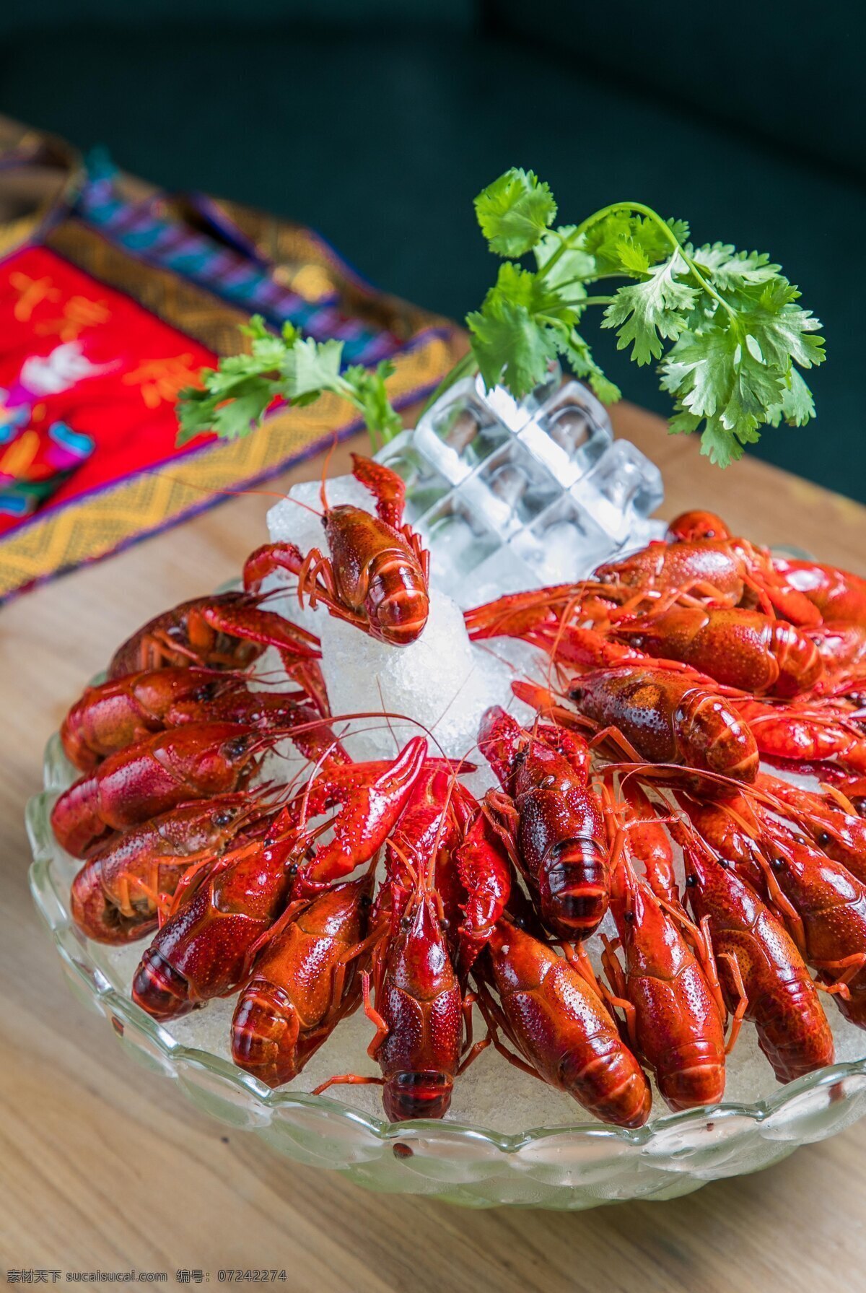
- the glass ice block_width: 0.099 m
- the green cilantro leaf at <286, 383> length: 0.071 m
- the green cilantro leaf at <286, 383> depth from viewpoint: 0.647 m
